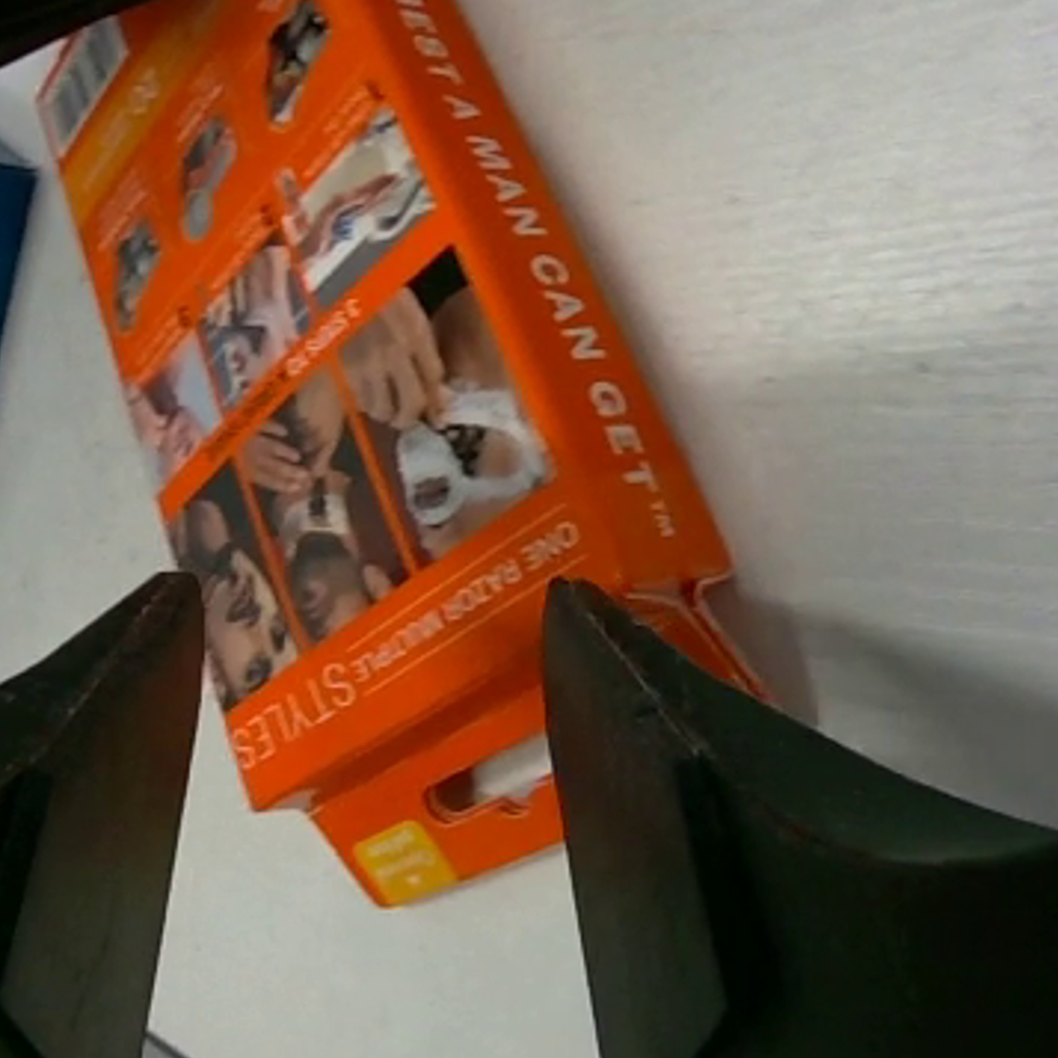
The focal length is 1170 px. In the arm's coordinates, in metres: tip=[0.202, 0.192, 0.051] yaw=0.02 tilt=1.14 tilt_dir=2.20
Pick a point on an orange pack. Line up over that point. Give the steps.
Orange pack: at (401, 428)
Spot straight below the gripper: (494, 567)
Offset right in the picture ≈ -0.020 m
Offset up in the picture ≈ 0.019 m
Picture right, in the arm's axes = (cos(yaw), sin(yaw)) = (cos(0.02), sin(0.02)) = (1.000, 0.020)
Picture up, in the arm's axes = (-sin(yaw), cos(yaw)) = (-0.020, 1.000)
Move = offset right × picture right + offset up × picture up = -0.020 × (1.000, 0.020) + 0.019 × (-0.020, 1.000) = (-0.020, 0.019) m
Target = tip + move = (0.202, 0.192) + (-0.020, 0.019) = (0.182, 0.211) m
Distance to move = √((-0.020)² + 0.019²) = 0.028 m
Lined up already (within 0.02 m)? 0.028 ≥ 0.02, so no
